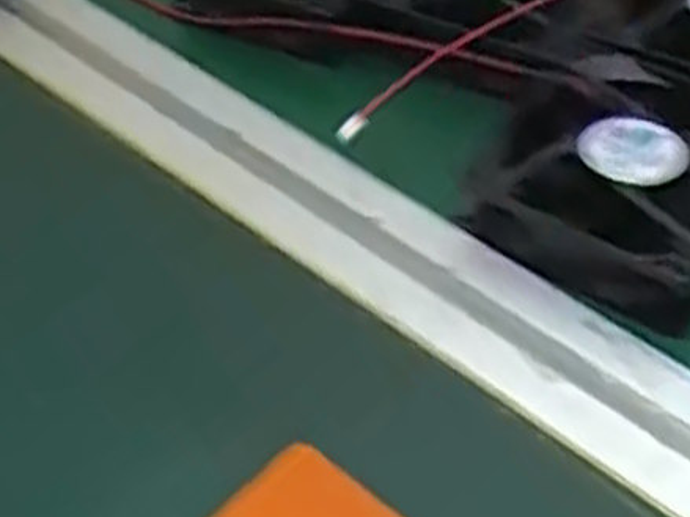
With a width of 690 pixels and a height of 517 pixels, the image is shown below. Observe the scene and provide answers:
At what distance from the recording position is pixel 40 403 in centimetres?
83.5

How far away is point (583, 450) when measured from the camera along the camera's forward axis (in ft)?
1.073

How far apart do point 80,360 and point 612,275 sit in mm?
490

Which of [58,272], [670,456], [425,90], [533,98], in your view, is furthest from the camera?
[58,272]

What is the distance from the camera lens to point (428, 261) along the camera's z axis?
393 mm

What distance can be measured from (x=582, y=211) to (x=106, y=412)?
1.716 feet

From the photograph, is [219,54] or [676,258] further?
[219,54]

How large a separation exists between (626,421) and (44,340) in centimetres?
51.6

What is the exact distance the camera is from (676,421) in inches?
13.24

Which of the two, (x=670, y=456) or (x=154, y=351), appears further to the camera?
(x=154, y=351)

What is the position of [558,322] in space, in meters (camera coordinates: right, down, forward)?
(0.063, 0.019, 0.368)

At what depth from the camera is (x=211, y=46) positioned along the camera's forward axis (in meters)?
0.491

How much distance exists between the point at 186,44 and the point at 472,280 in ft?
0.575

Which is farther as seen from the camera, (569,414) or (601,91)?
(601,91)

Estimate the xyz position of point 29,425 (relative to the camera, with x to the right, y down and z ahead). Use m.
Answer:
(-0.218, 0.115, 0.855)

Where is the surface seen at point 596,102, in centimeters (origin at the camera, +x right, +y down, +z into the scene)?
(8.1, -5.0, 40.0)

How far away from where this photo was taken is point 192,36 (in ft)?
1.610

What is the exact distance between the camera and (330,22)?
17.35 inches

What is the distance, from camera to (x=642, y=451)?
1.083ft

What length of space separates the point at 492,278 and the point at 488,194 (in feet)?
0.087

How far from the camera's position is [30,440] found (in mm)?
865

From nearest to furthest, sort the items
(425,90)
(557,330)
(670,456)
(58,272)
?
(670,456) < (557,330) < (425,90) < (58,272)

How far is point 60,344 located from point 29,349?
28 millimetres
